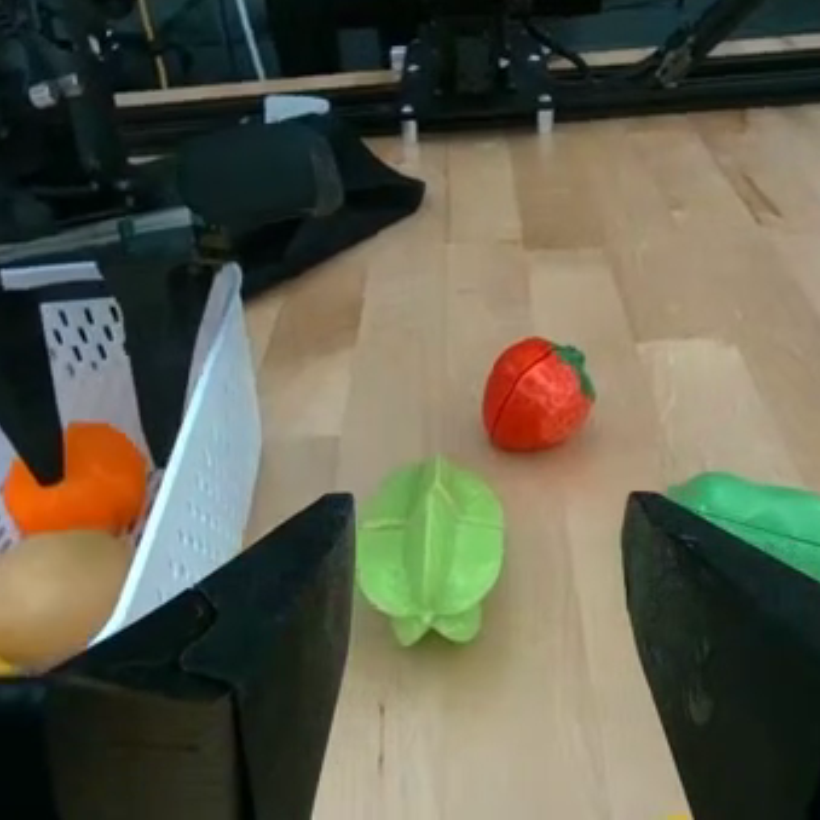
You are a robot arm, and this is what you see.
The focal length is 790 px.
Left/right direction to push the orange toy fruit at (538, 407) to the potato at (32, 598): left.
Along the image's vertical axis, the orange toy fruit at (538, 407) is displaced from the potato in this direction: up.
